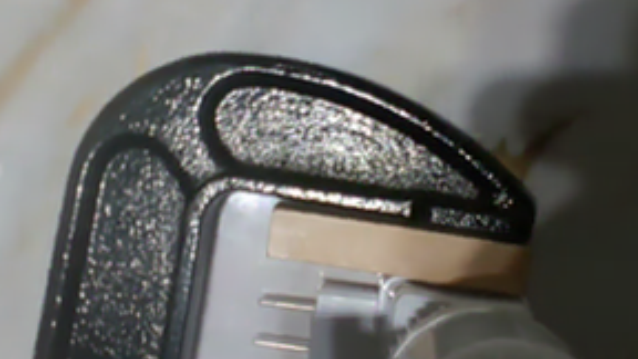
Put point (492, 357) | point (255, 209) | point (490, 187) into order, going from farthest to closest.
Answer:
1. point (255, 209)
2. point (490, 187)
3. point (492, 357)

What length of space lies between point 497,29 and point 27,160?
152 mm

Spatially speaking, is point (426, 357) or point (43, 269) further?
point (43, 269)

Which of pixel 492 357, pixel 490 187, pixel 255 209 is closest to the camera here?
pixel 492 357

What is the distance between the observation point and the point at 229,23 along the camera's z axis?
31.2 cm

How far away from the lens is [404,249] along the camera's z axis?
0.286 m

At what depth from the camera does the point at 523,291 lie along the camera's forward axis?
288mm

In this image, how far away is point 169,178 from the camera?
0.300 metres

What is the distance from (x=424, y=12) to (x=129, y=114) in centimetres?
9.6

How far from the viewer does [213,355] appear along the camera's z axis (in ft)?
1.028

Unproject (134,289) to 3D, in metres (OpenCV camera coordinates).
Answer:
(-0.056, 0.033, 0.301)

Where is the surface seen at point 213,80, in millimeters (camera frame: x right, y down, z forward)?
(-31, -29, 297)

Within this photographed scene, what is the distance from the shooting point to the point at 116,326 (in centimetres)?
30.1

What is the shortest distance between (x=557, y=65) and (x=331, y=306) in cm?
10.2

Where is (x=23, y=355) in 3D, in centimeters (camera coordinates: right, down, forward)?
(-9.3, 5.5, 31.5)

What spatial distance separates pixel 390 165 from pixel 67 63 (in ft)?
0.348

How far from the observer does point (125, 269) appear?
0.301m

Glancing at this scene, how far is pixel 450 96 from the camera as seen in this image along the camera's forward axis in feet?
1.020

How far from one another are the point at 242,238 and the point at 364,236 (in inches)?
1.75

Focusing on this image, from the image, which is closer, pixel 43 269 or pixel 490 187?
pixel 490 187

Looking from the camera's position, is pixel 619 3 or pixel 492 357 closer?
pixel 492 357

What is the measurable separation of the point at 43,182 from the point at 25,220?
0.51 inches

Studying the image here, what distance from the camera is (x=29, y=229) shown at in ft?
1.030
